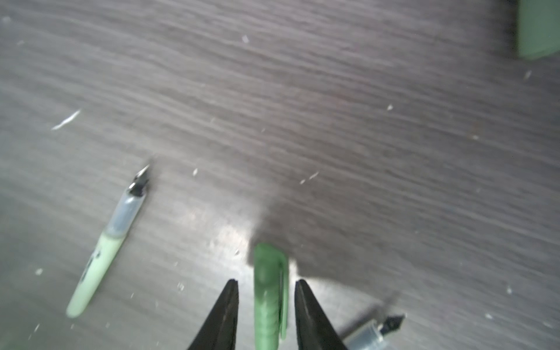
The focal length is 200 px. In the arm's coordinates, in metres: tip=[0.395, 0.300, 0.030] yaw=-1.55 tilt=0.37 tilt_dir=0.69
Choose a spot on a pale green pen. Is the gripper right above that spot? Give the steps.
Pale green pen: at (103, 251)
Spot straight below the gripper: (266, 286)
Gap right in the picture ≈ -0.097 m
Gap up in the picture ≈ 0.006 m
Picture right, in the arm's axes = (cos(yaw), sin(yaw)) = (cos(-1.55), sin(-1.55)) = (0.021, -1.000)
Picture up, in the arm's axes = (-sin(yaw), cos(yaw)) = (1.000, 0.021)
Move = gap right × picture right + gap up × picture up = -0.097 × (0.021, -1.000) + 0.006 × (1.000, 0.021) = (0.004, 0.097) m
Target = tip + move = (0.395, 0.300) + (0.004, 0.097) = (0.399, 0.397) m
Distance to move = √(0.004² + 0.097²) = 0.097 m
Lined up (within 0.02 m)? 0.097 ≥ 0.02, so no
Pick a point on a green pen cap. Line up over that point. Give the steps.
Green pen cap: at (268, 297)
Spot straight below the gripper: (266, 286)
Gap right in the picture ≈ 0.002 m
Gap up in the picture ≈ -0.005 m
Picture right, in the arm's axes = (cos(yaw), sin(yaw)) = (cos(-1.55), sin(-1.55)) = (0.021, -1.000)
Picture up, in the arm's axes = (-sin(yaw), cos(yaw)) = (1.000, 0.021)
Move = gap right × picture right + gap up × picture up = 0.002 × (0.021, -1.000) + (-0.005) × (1.000, 0.021) = (-0.005, -0.002) m
Target = tip + move = (0.395, 0.300) + (-0.005, -0.002) = (0.390, 0.298) m
Distance to move = √((-0.005)² + (-0.002)²) = 0.005 m
Lined up before moving (within 0.02 m)? 0.005 < 0.02, so yes
